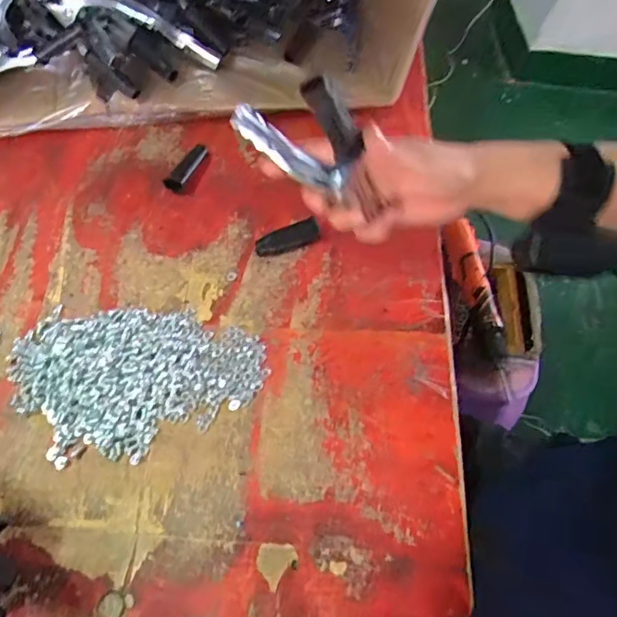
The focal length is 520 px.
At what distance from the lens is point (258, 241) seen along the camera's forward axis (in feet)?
1.599

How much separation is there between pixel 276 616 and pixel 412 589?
0.325 feet

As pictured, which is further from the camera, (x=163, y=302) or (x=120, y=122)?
(x=120, y=122)

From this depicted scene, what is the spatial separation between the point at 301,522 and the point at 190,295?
8.35 inches

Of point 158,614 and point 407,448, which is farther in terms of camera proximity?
point 407,448

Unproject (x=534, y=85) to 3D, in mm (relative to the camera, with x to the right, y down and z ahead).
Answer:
(693, -690, 1634)

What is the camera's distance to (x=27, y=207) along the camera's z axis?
19.28 inches

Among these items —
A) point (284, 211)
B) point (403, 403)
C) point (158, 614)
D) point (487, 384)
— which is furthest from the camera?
point (487, 384)

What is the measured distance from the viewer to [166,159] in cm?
53.3

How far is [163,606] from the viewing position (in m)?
0.365

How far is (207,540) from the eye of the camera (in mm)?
385

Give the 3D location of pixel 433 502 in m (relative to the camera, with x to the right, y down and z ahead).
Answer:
(0.094, 0.148, 0.417)

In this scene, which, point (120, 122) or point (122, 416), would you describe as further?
point (120, 122)

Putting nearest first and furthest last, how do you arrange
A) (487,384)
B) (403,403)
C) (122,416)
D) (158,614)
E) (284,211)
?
(158,614) → (122,416) → (403,403) → (284,211) → (487,384)

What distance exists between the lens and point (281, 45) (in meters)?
0.595

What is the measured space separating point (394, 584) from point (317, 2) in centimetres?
64.6

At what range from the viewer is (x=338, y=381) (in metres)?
0.451

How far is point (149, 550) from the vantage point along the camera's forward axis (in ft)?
1.242

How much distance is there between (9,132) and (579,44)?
5.319ft

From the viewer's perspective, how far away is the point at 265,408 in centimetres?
43.2

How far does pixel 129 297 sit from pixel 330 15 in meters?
0.418

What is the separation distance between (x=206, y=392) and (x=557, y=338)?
97.2cm

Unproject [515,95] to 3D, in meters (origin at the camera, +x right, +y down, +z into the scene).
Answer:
(0.639, -0.662, 1.640)
